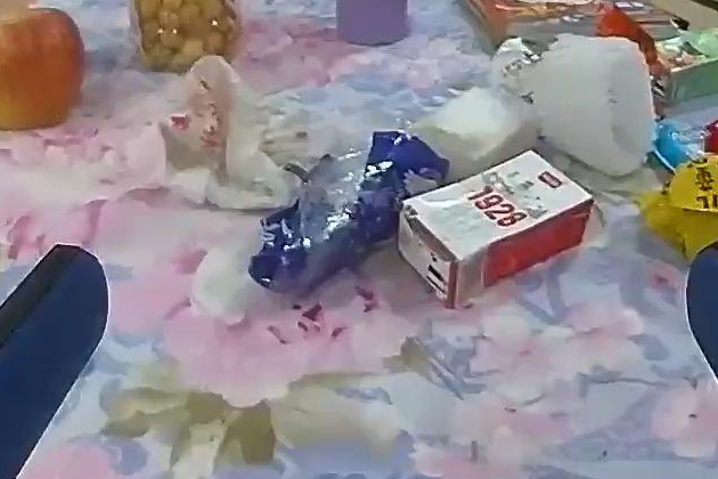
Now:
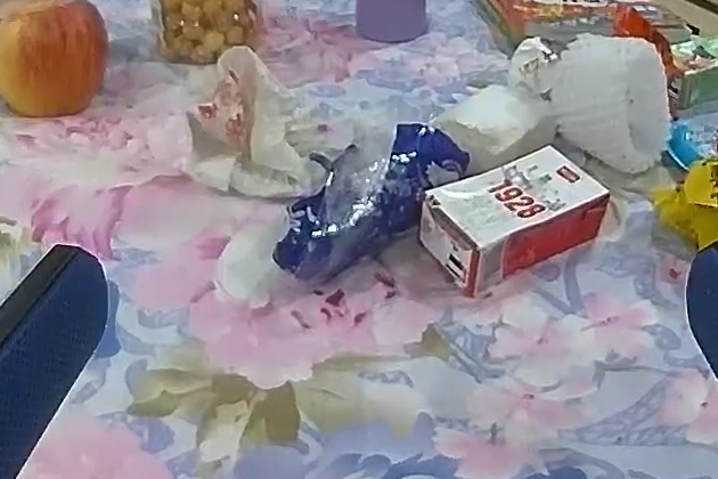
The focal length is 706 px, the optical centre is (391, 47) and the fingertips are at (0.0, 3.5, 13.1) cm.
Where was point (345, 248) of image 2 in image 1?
[320, 261]
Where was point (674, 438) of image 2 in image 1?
[661, 452]
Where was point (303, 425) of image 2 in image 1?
[279, 444]
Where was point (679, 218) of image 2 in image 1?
[665, 222]
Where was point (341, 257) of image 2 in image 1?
[317, 270]
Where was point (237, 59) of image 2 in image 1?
[209, 70]
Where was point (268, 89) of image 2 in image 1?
[241, 99]
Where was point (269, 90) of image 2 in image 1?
[242, 100]
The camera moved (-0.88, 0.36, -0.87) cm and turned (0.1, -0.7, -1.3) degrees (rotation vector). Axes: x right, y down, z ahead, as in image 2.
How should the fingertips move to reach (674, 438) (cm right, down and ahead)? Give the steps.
Match in image 1: (661, 452)
Lens distortion: too large to triangulate
Depth by eye ~ 22.0 cm
Right of the camera ~ 10.6 cm
Down from the camera ~ 14.7 cm
From the fingertips = (right, down, depth) - fingertips = (10.6, 14.7, 22.0) - (0.0, 3.5, 13.1) = (10.6, 11.2, 8.9) cm
If I closed now, would that point be between the fingertips? no
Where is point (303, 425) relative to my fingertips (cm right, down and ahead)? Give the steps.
Match in image 1: (279, 444)
Lens distortion: too large to triangulate
Depth by eye ~ 23.3 cm
Right of the camera ~ -3.3 cm
Down from the camera ~ 14.0 cm
From the fingertips = (right, down, depth) - fingertips = (-3.3, 14.0, 23.3) - (0.0, 3.5, 13.1) = (-3.3, 10.5, 10.2) cm
If I closed now, would that point be between the fingertips? no
